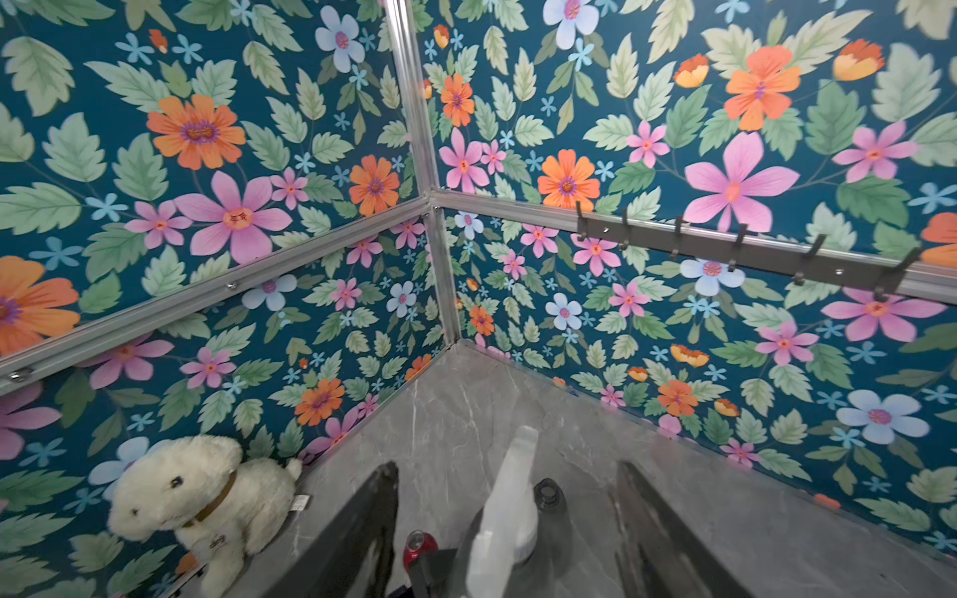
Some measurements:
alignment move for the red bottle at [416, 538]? Left 10.4 cm, down 38.4 cm
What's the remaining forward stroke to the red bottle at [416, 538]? 19.8 cm
